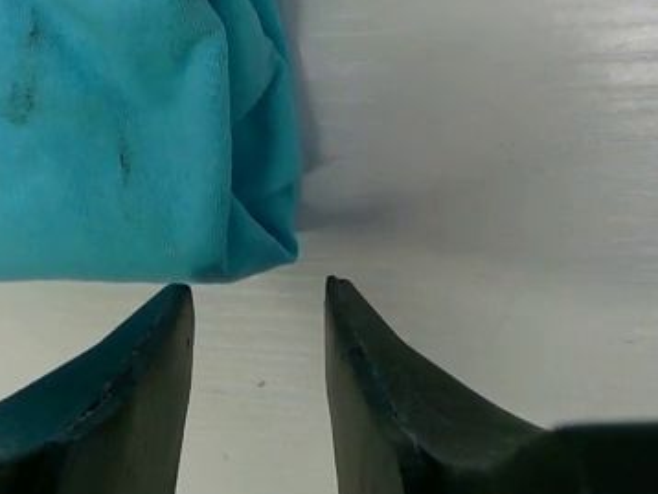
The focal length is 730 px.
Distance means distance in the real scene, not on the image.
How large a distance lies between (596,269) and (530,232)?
0.016 m

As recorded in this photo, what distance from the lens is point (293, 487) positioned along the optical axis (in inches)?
8.36

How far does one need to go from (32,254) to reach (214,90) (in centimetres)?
5.9

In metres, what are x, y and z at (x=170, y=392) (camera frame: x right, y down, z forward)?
(-0.025, 0.023, 0.114)

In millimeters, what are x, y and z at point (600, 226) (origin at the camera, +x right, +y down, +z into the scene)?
(56, -4, 153)

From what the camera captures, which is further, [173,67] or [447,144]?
[447,144]

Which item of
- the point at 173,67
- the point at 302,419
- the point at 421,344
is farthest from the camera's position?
the point at 302,419

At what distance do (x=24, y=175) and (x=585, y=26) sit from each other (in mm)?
113

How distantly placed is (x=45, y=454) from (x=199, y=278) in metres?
0.091

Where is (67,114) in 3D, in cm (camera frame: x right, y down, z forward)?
(-5.1, -2.6, 13.8)

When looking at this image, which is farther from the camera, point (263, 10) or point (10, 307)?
point (10, 307)

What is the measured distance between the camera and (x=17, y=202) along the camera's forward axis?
0.149 meters

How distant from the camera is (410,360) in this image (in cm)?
10.2

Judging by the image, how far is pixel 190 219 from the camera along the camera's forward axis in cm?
14.4

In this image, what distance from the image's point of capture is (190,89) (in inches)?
5.18

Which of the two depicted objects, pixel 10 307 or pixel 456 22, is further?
pixel 10 307

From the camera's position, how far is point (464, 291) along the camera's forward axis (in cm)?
16.8

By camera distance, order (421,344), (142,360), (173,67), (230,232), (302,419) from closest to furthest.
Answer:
(142,360) < (173,67) < (230,232) < (421,344) < (302,419)

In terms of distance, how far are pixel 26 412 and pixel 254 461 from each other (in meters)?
0.137

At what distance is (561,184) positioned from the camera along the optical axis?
151 millimetres

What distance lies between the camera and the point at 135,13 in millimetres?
121

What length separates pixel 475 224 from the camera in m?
0.159

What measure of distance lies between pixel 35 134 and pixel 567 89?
0.342 feet
